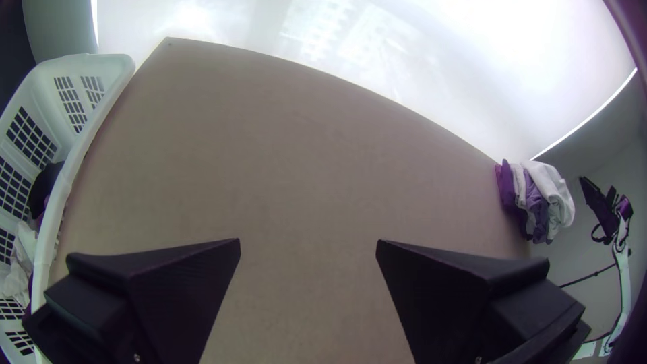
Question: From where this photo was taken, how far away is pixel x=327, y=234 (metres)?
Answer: 0.281 metres.

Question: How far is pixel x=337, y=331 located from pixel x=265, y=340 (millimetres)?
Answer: 84 millimetres.

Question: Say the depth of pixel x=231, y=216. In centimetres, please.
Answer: 24.8 centimetres.

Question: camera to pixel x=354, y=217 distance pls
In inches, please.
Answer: 12.0 inches.

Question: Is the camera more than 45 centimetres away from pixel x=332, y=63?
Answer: Yes.

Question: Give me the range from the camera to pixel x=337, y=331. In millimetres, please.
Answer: 233 millimetres.

